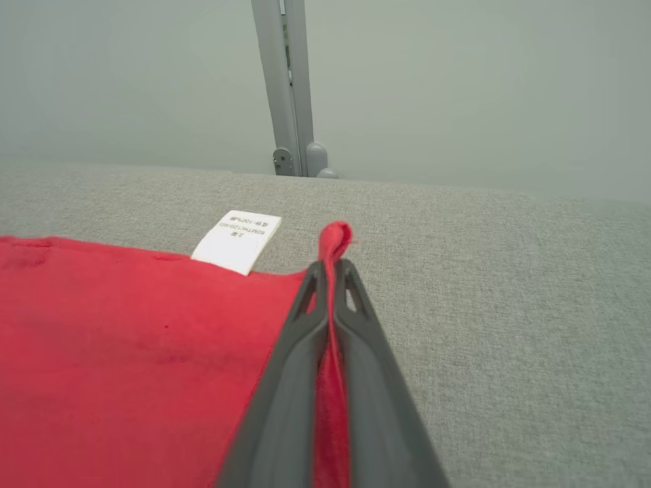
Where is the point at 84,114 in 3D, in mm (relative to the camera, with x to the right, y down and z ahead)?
(-474, -255, 638)

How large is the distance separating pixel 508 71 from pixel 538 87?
5.0 cm

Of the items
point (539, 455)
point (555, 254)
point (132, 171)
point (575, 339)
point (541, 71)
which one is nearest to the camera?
point (539, 455)

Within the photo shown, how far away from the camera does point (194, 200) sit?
29.3 centimetres

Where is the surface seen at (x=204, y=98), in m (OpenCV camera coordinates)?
(-0.207, -0.250, 0.568)

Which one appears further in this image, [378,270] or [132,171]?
[132,171]

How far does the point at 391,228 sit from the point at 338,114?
36.5 cm

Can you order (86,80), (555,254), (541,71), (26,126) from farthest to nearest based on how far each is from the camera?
1. (26,126)
2. (86,80)
3. (541,71)
4. (555,254)

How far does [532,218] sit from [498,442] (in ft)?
0.592

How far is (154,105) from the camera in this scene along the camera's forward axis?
23.45 inches

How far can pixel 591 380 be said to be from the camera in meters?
0.168

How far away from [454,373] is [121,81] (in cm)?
68.4

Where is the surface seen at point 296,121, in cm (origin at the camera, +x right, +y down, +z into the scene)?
(-5.1, -21.2, 57.9)

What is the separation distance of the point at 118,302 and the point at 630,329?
0.969 ft

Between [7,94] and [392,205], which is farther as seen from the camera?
[7,94]

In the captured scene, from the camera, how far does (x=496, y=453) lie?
0.478ft

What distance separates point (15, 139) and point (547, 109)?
104.4 cm

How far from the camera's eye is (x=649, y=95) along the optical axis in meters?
0.442

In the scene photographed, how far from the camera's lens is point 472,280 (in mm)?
216

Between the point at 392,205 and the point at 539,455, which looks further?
the point at 392,205

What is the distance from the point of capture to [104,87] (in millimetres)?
589

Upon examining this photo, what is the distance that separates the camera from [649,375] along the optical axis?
6.63 inches

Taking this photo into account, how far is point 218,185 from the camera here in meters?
0.313
